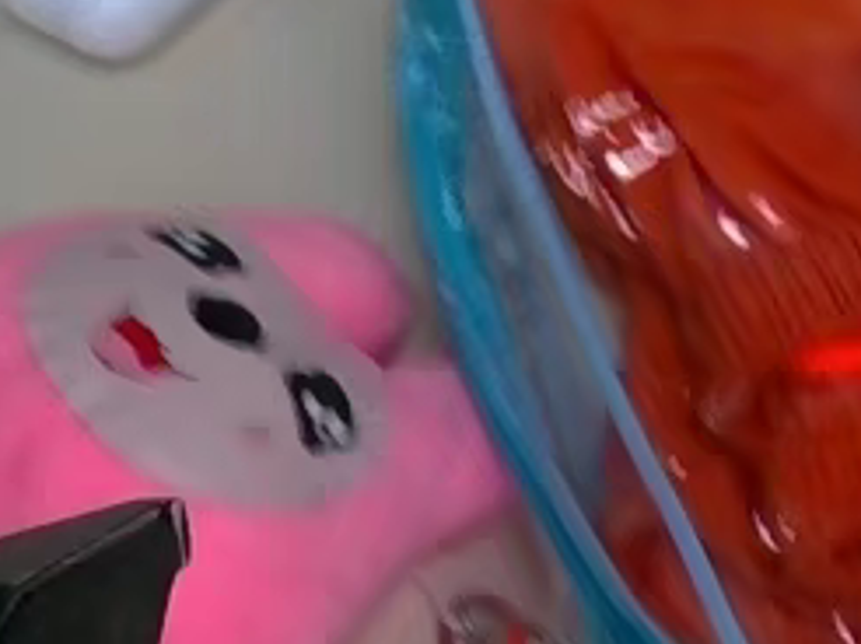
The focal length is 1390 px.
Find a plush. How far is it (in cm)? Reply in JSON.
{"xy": [204, 358], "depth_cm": 20.5}
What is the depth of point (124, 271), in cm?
21.3
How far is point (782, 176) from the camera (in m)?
0.25
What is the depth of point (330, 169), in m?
0.30
